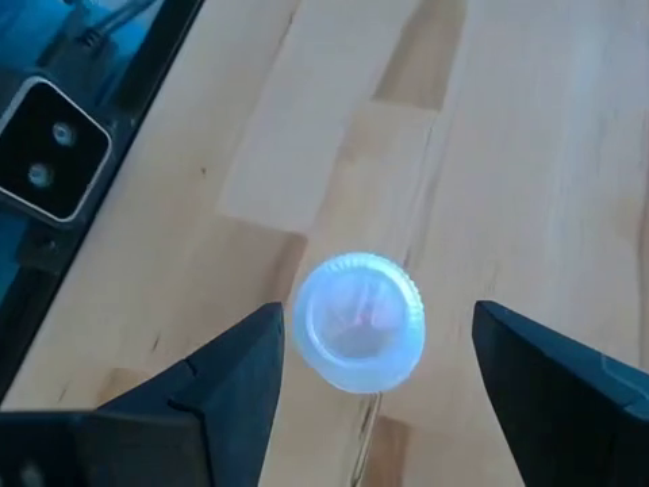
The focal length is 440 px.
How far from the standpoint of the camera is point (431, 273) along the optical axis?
6.41 inches

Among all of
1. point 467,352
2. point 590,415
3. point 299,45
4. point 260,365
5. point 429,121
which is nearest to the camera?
point 590,415

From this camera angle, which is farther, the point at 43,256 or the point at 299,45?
the point at 299,45

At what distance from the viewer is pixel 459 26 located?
0.20 m

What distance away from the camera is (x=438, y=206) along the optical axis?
17.2 centimetres

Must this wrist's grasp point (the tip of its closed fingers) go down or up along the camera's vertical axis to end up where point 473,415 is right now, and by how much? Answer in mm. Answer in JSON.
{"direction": "down", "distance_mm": 39}

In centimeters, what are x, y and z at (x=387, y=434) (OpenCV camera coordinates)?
(2.1, 6.5, 14.7)

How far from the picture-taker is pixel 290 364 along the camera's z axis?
0.16 meters

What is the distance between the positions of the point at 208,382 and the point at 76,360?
13.4 centimetres

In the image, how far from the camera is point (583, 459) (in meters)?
0.06

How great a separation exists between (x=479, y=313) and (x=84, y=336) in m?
0.15

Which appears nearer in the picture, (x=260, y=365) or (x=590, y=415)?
(x=590, y=415)

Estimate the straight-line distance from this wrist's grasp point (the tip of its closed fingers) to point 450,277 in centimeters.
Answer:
6.2

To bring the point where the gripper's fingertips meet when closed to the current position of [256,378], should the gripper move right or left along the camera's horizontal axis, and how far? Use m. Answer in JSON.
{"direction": "left", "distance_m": 0.028}

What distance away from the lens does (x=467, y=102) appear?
186 mm

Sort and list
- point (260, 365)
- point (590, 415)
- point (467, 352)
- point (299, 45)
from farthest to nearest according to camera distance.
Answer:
point (299, 45), point (467, 352), point (260, 365), point (590, 415)

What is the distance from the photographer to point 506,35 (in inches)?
7.65

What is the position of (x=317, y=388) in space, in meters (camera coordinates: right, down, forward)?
(-0.002, 0.051, 0.155)

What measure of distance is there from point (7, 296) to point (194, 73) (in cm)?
12.8

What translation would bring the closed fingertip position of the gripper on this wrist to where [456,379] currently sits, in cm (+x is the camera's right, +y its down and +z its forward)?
(3.0, 2.8, 4.1)

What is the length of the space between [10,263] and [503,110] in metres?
0.22

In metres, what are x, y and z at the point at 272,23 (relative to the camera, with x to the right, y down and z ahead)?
(-0.026, -0.109, 0.217)

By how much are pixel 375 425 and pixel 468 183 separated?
0.10 metres

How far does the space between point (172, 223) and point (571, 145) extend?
0.548 feet

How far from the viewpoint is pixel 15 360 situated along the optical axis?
0.581ft

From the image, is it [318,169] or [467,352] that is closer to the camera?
[467,352]

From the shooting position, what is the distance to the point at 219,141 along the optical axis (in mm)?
198
